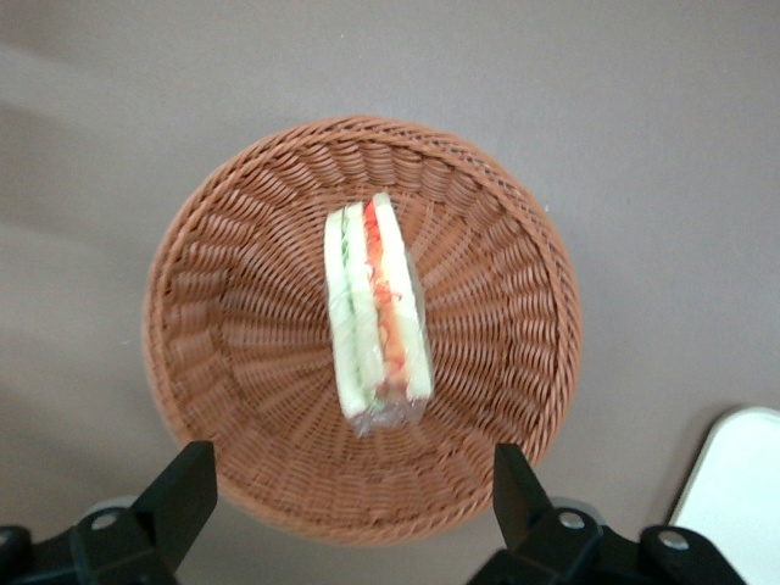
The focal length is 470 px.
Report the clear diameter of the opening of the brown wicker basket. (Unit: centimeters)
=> 27.5
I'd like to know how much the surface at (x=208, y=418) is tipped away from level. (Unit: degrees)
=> 55
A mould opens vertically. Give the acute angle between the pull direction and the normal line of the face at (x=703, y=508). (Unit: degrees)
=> 1
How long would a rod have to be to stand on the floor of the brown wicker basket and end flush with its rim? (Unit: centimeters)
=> 4.4
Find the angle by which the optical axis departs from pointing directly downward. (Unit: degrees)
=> 8
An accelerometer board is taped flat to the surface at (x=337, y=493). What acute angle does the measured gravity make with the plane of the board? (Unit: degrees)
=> 34
